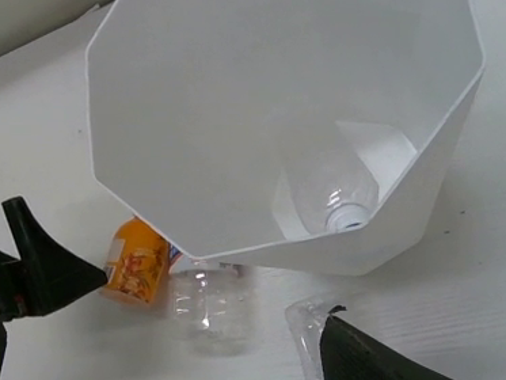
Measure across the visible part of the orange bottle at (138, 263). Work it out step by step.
Real size: about 6.5 cm
Edge pixels: (108, 252), (164, 273)
Apparent size = sqrt((164 - 108)^2 + (273 - 252)^2) = 60 px
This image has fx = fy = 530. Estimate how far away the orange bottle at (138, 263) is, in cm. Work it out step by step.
Depth = focal length * real size / apparent size = 530 * 6.5 / 60 = 57.4 cm
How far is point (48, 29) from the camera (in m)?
0.766
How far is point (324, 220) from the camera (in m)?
0.537
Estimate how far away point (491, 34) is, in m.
0.494
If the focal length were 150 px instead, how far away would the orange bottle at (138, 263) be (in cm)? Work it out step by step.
Depth = focal length * real size / apparent size = 150 * 6.5 / 60 = 16.2 cm
